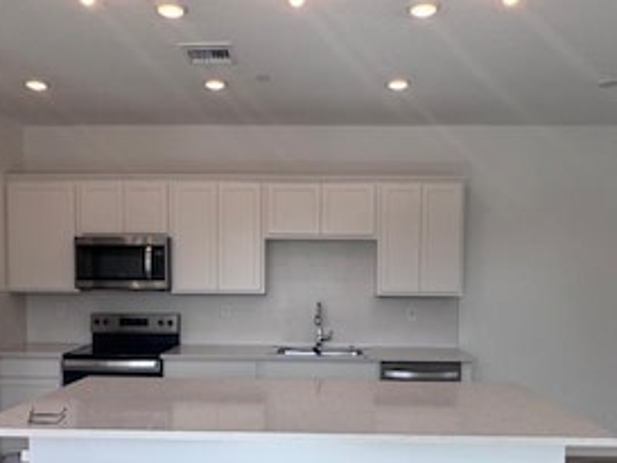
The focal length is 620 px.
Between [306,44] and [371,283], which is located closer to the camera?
[306,44]

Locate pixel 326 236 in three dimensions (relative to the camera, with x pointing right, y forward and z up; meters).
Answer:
(0.14, 5.03, -0.07)

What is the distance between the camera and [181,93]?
452 centimetres

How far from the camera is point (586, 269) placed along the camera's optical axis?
523cm

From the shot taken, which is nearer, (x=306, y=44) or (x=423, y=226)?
(x=306, y=44)

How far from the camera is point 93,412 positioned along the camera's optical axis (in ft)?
8.85

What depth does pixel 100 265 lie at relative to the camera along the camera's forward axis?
5.03 metres

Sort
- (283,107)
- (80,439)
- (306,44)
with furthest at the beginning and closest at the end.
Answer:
(283,107)
(306,44)
(80,439)

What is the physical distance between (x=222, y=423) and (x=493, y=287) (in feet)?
11.0

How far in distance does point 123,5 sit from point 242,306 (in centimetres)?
281

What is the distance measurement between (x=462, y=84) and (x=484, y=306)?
6.35ft

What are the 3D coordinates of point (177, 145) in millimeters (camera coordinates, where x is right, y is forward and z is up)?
(-1121, 5444, 694)

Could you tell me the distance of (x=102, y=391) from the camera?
3155 millimetres

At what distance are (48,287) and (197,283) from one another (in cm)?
121

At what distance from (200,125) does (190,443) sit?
10.9 ft

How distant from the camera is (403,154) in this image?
538cm

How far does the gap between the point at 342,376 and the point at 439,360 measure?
74 centimetres

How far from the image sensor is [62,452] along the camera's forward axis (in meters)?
2.69

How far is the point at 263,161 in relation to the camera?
543cm

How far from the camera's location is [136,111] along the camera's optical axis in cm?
501

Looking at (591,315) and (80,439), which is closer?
(80,439)

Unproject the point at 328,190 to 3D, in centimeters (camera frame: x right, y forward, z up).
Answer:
(16, 503, 29)

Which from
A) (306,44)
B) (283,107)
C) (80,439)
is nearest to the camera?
(80,439)
